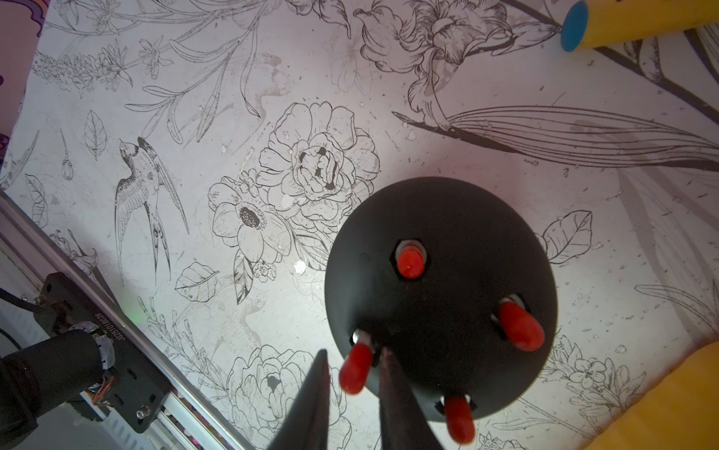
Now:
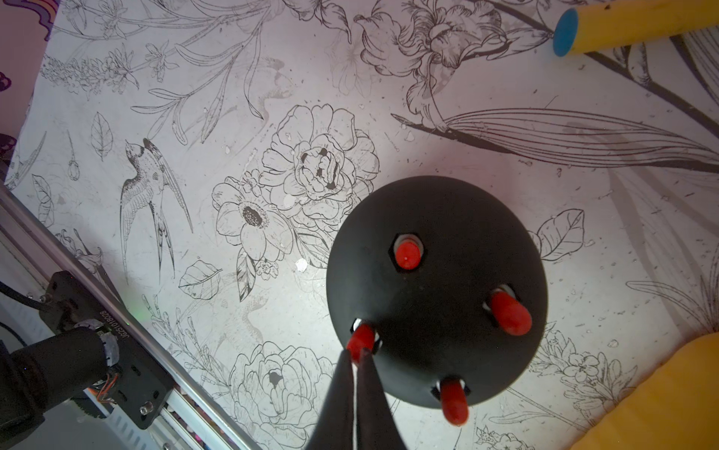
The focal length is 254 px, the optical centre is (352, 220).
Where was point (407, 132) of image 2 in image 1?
[408, 131]
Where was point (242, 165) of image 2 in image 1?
[239, 165]
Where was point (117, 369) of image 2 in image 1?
[113, 372]
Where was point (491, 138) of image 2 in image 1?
[495, 137]
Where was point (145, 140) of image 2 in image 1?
[139, 138]
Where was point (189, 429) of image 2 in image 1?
[186, 433]
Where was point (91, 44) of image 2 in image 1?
[84, 39]
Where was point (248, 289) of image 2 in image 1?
[246, 292]
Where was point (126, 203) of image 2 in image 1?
[120, 203]
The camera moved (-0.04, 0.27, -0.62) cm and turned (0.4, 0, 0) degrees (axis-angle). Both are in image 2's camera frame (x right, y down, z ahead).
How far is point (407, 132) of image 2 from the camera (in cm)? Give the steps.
Same point in image 1: (408, 131)
Lens distortion: small
With the camera's turn undone = (408, 131) rotated by (-0.4, 0, 0) degrees = (408, 133)
Parallax in x = 408 - 407 = 1 px, too small to triangulate
Depth ~ 20.8 cm
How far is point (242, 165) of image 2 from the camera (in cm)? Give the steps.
Same point in image 1: (239, 165)
Lens distortion: small
With the camera's turn undone = (239, 165) rotated by (-0.4, 0, 0) degrees = (239, 167)
Parallax in x = 239 - 242 = -3 px, too small to triangulate
Depth ~ 24.5 cm
